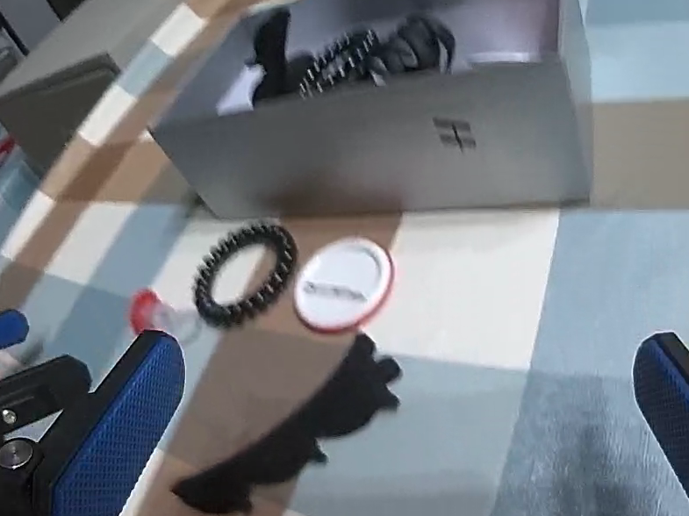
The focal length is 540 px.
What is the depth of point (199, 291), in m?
0.224
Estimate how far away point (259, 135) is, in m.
0.208
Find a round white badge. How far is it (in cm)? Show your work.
Position in the image: (340, 288)
Edge pixels: (304, 323), (381, 246)
Size in pixels = sqrt((381 - 304)**2 + (323 - 246)**2) = 109 px
Actual size ~ 4.2 cm
Distance = focal length * actual size / size in pixels = 540 * 4.2 / 109 = 20.8 cm
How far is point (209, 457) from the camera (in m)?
0.168
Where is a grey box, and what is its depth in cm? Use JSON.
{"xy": [496, 129], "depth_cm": 17.7}
